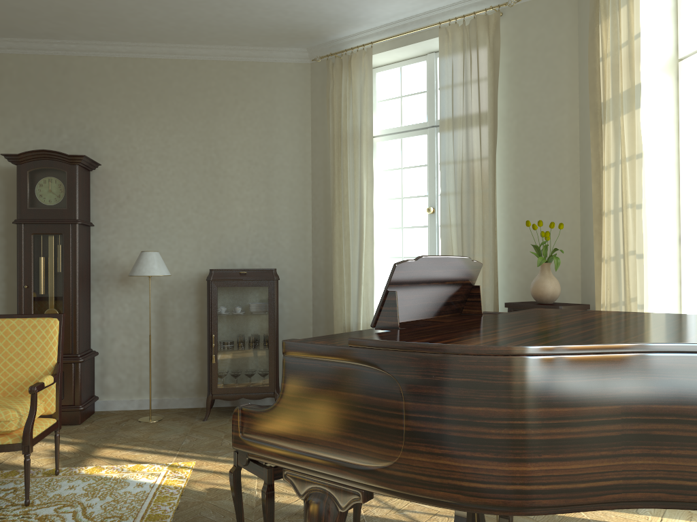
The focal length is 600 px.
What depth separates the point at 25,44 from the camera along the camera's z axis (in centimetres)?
581

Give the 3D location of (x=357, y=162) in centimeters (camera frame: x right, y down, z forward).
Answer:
(9, -92, 560)

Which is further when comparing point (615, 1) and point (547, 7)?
point (547, 7)

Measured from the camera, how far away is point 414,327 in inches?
81.9

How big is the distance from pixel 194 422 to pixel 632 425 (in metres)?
4.50

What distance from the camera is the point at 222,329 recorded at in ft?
18.1

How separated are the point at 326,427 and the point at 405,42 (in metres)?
4.45

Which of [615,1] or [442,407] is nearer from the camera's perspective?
[442,407]

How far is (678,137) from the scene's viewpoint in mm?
3871

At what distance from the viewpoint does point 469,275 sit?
2705 millimetres

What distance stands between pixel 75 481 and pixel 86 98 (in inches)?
147

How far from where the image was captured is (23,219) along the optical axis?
17.6ft

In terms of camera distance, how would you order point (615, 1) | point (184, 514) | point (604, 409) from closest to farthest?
point (604, 409) < point (184, 514) < point (615, 1)

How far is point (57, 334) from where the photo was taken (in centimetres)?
409

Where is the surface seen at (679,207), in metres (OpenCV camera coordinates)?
(2.12, -0.34, 3.87)

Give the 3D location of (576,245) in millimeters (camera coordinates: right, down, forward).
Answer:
(1717, -120, 4540)

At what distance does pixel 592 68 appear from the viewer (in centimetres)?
398

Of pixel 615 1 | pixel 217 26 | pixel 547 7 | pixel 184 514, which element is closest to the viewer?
pixel 184 514

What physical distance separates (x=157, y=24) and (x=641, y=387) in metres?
5.21

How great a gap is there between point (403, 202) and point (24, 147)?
3726 mm

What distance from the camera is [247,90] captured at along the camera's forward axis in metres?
6.12

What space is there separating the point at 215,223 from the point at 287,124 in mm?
1251
